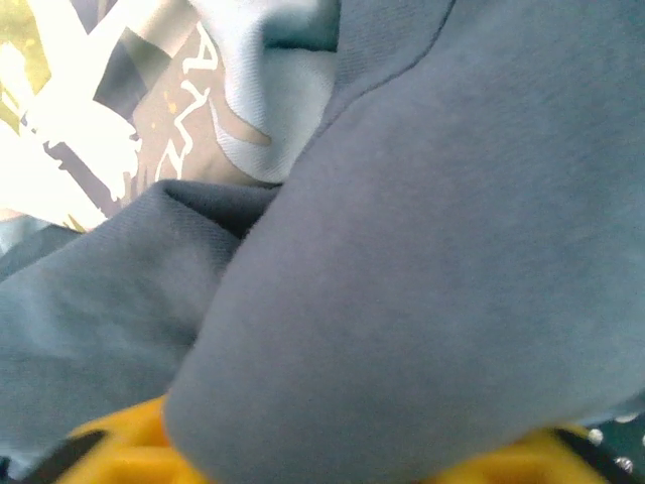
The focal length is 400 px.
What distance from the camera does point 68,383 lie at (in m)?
0.109

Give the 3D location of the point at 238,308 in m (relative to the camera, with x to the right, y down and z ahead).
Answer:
(-0.013, 0.010, 0.060)

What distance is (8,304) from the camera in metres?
0.106

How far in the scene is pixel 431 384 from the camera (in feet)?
0.167

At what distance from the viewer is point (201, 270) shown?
0.086 m

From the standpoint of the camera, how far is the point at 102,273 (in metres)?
0.095

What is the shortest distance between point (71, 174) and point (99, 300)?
0.172 ft

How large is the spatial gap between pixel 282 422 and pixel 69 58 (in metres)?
0.139

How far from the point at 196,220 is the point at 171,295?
0.066 feet

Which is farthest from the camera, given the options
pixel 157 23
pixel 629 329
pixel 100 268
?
pixel 157 23

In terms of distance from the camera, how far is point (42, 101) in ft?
0.423

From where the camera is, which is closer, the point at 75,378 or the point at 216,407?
the point at 216,407

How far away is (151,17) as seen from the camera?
0.114m

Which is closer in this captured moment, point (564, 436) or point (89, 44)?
point (564, 436)

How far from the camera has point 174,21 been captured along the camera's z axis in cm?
11.3

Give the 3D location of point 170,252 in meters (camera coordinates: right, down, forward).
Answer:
(-0.035, 0.003, 0.088)

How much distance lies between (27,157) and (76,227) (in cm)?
3.0

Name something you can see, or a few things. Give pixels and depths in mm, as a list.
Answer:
- dark slate-blue t-shirt [454,252]: 52 mm
